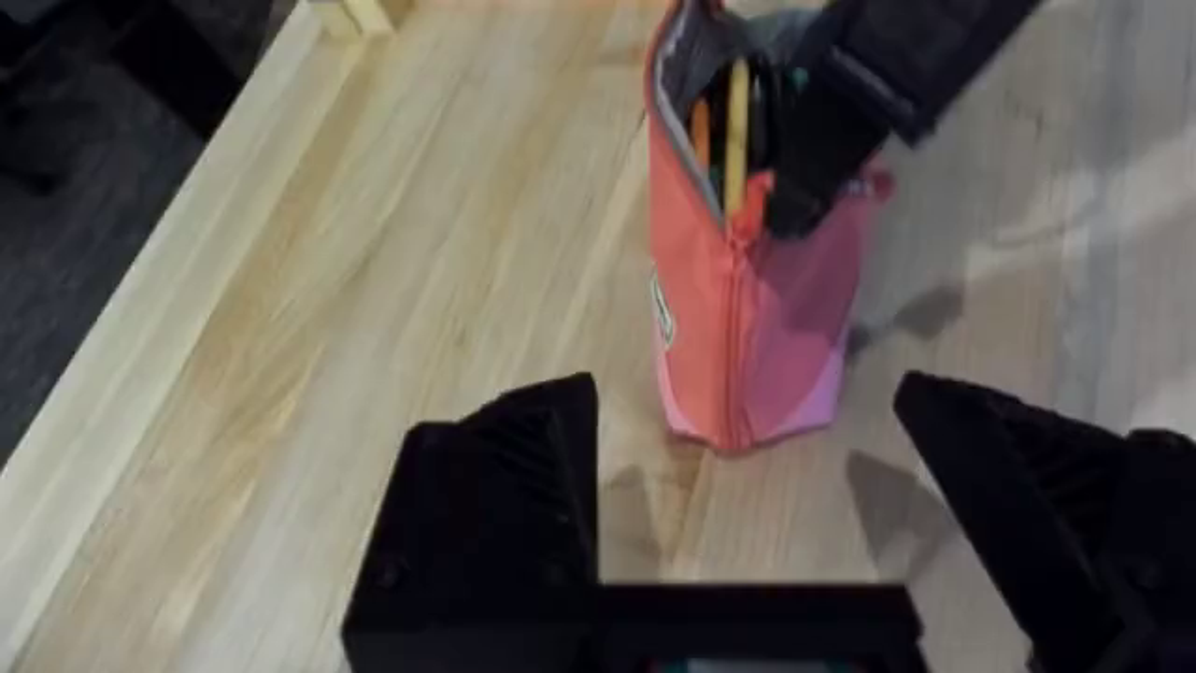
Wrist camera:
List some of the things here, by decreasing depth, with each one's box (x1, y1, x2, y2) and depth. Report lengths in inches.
- yellow pencil: [690, 99, 710, 170], 14.3 in
- yellow pencil: [725, 58, 749, 217], 14.2 in

